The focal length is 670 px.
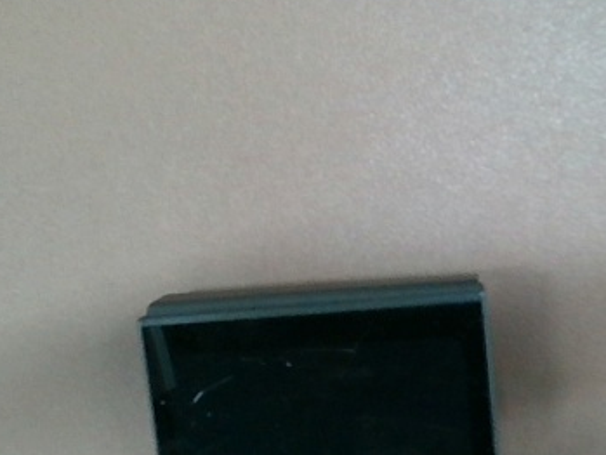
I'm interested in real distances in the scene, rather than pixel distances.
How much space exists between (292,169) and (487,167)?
4.3 cm

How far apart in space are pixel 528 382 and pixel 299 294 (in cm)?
5.3

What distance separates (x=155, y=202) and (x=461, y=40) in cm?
7.8

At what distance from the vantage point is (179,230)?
16.0 centimetres

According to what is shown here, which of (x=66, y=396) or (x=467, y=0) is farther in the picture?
(x=66, y=396)

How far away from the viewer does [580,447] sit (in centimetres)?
13.7

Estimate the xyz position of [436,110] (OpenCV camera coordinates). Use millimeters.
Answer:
(29, -25, 144)

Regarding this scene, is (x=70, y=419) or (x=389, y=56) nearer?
(x=389, y=56)

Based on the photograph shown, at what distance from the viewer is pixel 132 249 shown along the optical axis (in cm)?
16.3

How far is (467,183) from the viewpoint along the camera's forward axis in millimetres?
142

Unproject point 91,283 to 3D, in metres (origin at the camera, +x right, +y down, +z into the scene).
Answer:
(-0.050, 0.014, 0.166)

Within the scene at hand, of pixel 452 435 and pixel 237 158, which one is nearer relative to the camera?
pixel 452 435

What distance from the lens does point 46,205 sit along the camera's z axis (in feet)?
0.553

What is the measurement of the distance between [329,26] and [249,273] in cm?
5.8

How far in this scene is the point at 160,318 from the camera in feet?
0.454

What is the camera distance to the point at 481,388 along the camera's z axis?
0.413ft

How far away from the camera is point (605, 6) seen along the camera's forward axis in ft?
0.439

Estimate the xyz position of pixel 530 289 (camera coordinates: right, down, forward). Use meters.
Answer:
(0.049, 0.013, 0.139)

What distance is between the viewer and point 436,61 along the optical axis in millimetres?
143

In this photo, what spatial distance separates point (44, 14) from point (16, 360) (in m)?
0.083

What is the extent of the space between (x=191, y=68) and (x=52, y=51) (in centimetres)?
3.5
